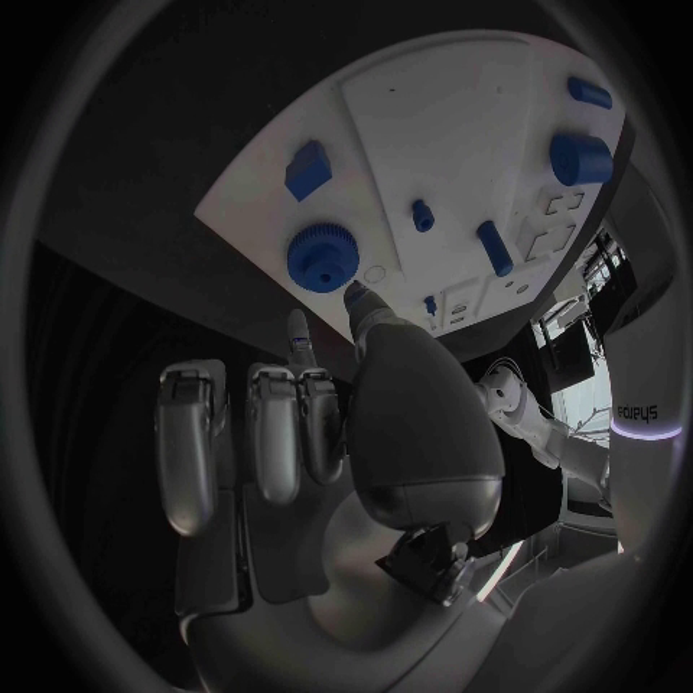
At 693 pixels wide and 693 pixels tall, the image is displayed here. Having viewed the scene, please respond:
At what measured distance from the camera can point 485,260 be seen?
0.185 m

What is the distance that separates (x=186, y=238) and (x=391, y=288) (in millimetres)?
210

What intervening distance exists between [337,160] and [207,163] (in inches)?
3.26

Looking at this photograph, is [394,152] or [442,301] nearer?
[394,152]

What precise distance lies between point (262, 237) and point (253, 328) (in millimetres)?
145

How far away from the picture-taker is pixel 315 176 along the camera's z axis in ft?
0.267

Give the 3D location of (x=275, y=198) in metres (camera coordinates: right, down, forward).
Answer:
(-0.045, -0.079, 0.111)

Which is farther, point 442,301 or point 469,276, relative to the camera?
point 442,301

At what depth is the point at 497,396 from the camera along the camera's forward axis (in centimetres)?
35.5

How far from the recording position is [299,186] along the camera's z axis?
0.276ft

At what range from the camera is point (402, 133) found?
2.96 inches

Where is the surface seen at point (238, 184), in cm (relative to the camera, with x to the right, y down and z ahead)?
(-6.6, -8.3, 9.6)

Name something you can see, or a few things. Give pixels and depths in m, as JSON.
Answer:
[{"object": "gear", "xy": [322, 256], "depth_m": 0.139}]

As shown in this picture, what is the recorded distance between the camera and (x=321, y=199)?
0.118m

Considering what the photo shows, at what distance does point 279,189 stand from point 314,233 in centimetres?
3.5

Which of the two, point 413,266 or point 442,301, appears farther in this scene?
point 442,301

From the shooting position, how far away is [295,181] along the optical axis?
0.081 meters

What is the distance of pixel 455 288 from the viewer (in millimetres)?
224
